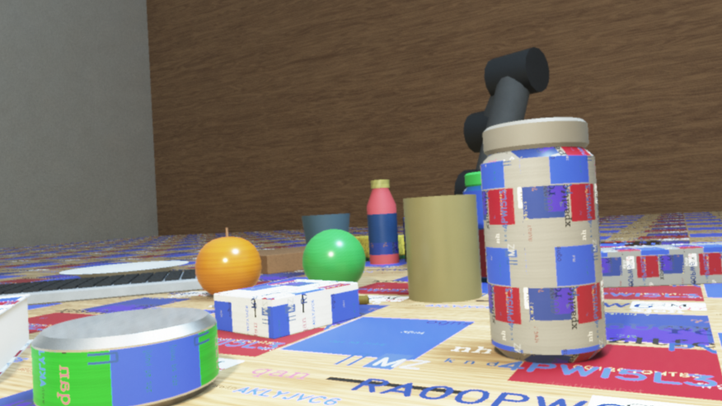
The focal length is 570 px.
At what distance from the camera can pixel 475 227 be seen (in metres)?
0.510

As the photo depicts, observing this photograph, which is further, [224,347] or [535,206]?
[224,347]

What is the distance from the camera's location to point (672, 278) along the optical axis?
20.26 inches

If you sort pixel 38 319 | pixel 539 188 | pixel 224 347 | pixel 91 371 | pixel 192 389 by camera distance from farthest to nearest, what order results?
pixel 38 319 > pixel 224 347 > pixel 539 188 > pixel 192 389 > pixel 91 371

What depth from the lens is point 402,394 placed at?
254 mm

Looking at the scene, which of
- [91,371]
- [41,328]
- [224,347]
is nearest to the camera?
[91,371]

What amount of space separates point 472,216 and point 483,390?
26.7 cm

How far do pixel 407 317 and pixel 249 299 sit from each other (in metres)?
0.122

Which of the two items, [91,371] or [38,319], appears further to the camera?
[38,319]

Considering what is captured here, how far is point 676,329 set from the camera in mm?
348

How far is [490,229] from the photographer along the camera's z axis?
305 millimetres

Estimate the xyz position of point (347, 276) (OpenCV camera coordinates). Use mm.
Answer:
(-14, 74, 571)

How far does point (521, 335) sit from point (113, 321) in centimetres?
20.7

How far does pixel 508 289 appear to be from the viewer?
29.4 cm

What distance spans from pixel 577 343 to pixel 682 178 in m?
2.606

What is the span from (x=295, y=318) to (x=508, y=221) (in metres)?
0.177

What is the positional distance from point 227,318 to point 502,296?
8.48 inches

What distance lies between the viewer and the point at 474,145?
1.173 meters

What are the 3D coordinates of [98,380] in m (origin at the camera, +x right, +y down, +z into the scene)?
(-0.112, 0.076, 0.242)

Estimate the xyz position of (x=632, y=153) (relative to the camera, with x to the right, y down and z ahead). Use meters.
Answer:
(1.257, -0.229, 2.617)

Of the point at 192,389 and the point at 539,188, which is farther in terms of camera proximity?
the point at 539,188

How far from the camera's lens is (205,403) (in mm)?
258

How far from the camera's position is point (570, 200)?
284 millimetres
